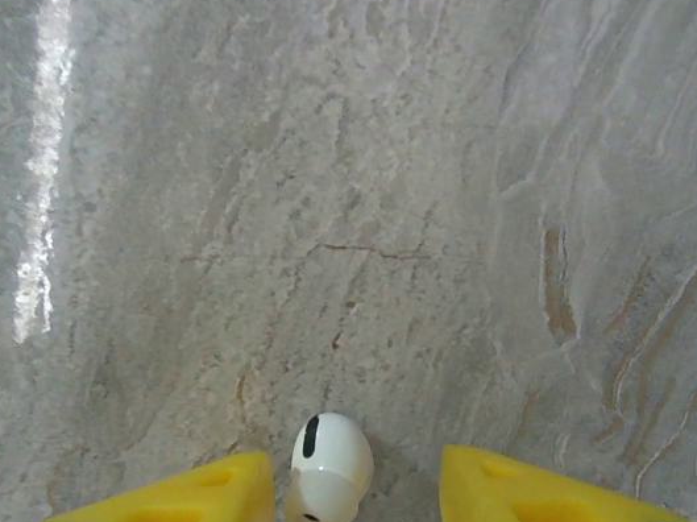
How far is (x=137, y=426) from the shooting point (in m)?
0.099

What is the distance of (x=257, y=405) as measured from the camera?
0.101 m

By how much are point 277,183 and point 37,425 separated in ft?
0.213

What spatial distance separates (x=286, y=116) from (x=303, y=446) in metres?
0.061

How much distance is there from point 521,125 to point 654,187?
0.103 ft

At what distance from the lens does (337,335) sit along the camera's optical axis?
10.1cm

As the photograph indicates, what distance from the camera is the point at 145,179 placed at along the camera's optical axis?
9.1cm

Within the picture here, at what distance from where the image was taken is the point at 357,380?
0.338 ft

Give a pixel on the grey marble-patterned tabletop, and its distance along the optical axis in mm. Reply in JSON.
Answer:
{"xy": [323, 156], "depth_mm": 94}

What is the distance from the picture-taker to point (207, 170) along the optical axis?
0.092 metres

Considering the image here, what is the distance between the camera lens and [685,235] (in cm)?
10.6

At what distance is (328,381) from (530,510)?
45 mm

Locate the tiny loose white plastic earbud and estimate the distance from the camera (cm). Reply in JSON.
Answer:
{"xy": [326, 467], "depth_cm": 9.1}

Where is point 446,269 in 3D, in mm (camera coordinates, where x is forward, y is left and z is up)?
(101, -19, -2)

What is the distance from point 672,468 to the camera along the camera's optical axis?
0.116m

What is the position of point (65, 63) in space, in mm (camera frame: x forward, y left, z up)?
(87, 47, 33)
